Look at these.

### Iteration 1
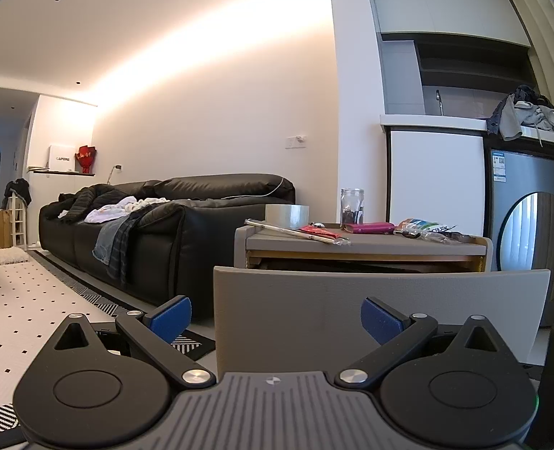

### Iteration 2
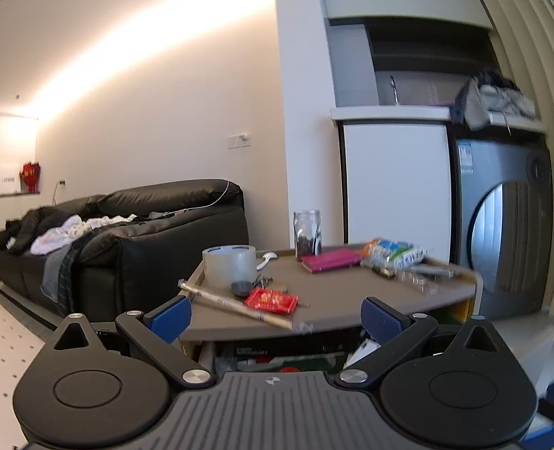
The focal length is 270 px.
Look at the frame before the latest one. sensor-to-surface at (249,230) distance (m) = 0.40
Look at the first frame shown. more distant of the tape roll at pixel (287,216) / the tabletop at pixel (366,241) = tape roll
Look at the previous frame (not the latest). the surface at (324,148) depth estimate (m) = 1.83
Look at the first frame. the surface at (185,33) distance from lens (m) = 2.37
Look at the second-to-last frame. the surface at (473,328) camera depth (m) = 0.07
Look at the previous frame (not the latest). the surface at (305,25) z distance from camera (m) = 1.80
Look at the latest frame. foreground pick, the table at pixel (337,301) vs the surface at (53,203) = table at pixel (337,301)
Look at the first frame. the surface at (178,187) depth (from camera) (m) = 2.05
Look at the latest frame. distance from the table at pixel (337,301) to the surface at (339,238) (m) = 0.89
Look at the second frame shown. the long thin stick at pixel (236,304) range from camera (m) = 0.31
